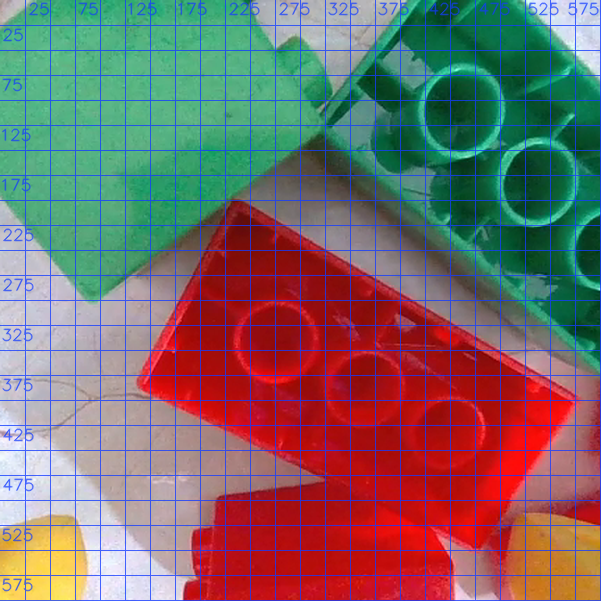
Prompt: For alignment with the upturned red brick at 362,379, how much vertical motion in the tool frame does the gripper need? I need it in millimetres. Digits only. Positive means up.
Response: 26

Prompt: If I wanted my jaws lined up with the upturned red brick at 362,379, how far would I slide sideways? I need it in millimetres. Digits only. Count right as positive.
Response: 11

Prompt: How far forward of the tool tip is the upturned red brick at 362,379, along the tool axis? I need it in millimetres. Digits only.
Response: 11

